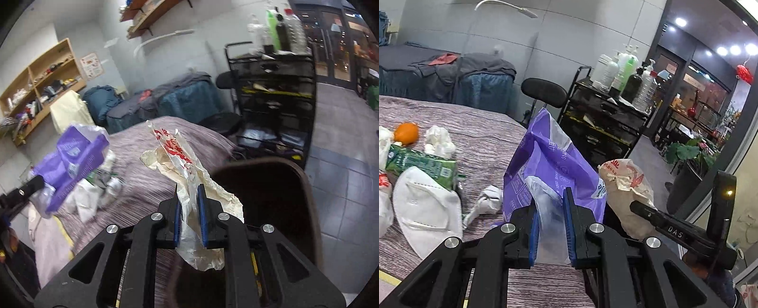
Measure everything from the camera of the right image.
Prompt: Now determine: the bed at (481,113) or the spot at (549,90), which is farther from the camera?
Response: I'd go with the spot at (549,90).

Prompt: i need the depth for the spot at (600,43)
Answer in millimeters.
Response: 1012 millimeters or so.

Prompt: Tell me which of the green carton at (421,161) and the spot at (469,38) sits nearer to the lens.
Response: It's the green carton at (421,161).

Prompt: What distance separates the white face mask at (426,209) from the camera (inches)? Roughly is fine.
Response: About 7 inches from the camera.

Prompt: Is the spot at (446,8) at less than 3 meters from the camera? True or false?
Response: True

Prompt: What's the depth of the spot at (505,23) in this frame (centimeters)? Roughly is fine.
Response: I'd estimate 108 centimeters.

